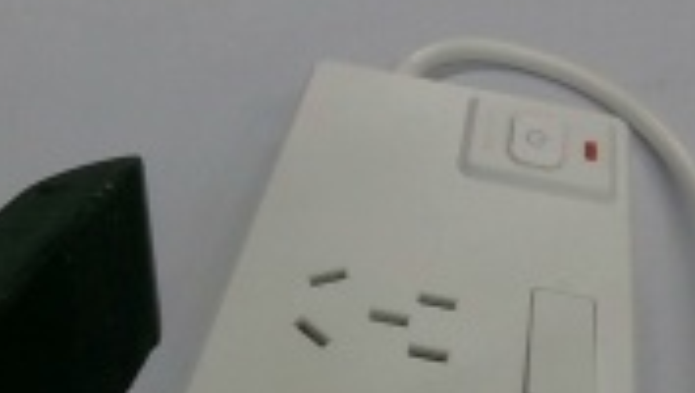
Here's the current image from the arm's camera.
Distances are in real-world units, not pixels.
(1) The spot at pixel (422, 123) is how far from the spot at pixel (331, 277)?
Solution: ~5.2 cm
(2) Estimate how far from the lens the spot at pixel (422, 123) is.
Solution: Roughly 21.3 cm from the viewpoint.
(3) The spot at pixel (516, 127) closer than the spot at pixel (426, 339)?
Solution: no
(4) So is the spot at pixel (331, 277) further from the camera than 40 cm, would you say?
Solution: no
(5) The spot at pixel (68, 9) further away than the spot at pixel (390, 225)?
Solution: yes
